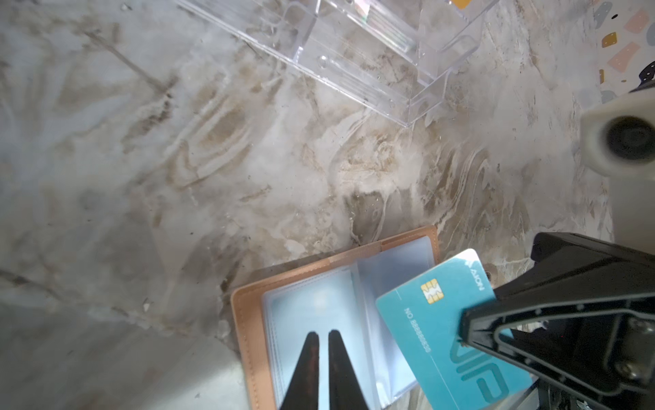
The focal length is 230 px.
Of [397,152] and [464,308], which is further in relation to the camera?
[397,152]

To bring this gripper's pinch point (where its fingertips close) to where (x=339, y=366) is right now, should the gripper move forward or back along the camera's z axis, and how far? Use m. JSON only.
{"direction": "back", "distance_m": 0.020}

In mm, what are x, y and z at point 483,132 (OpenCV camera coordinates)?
(163, -79, 235)

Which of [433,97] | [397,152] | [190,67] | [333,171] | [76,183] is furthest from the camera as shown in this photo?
[433,97]

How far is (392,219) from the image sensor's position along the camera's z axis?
0.571 ft

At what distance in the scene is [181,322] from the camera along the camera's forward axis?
0.11 m

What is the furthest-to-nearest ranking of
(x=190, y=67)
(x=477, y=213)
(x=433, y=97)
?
1. (x=477, y=213)
2. (x=433, y=97)
3. (x=190, y=67)

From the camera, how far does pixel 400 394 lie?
0.547 ft

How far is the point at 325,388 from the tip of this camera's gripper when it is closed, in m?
0.06

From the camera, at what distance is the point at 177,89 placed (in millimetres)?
113

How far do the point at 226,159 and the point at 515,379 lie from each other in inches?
7.54

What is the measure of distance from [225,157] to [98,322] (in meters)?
0.09

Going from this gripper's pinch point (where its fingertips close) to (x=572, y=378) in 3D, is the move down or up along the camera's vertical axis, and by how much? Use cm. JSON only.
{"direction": "down", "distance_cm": 2.1}

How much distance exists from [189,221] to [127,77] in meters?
0.07

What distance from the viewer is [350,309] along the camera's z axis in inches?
5.86

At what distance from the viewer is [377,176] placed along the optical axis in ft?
0.55

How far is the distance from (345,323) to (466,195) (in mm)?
163

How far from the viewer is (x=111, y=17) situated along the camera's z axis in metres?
0.10

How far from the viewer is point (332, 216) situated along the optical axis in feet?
0.49

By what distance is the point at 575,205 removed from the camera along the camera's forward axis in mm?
343

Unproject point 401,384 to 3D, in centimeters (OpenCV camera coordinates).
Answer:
(5.7, 11.4, 16.7)

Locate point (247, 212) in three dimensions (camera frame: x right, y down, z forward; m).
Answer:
(-0.041, -0.001, 0.126)

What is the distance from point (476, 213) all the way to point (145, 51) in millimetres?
271

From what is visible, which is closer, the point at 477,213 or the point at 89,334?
the point at 89,334

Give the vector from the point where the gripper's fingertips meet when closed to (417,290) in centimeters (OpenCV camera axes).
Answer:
(4.9, -1.5, 2.3)

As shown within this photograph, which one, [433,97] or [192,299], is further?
[433,97]

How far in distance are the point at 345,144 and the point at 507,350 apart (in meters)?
0.14
